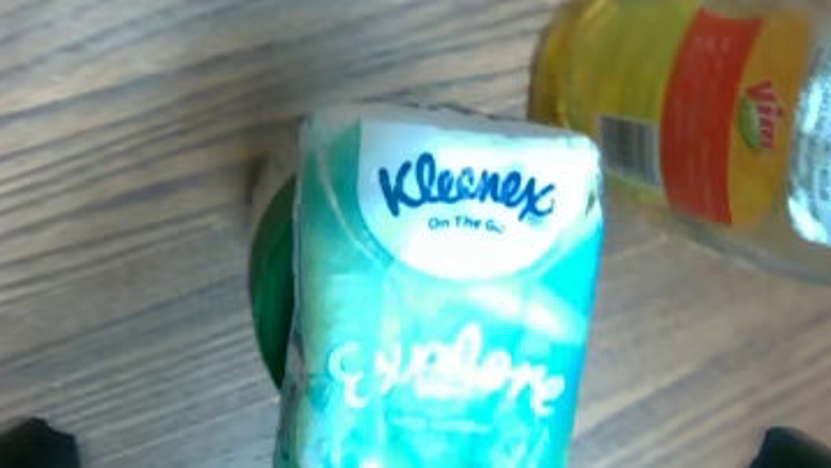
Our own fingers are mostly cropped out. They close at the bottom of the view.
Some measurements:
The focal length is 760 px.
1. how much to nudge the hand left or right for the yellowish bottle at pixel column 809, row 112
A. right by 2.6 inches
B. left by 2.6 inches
A
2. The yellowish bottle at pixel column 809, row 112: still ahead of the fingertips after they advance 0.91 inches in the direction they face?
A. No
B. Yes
B
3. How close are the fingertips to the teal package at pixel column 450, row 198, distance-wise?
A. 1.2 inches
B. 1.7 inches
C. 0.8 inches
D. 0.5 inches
B
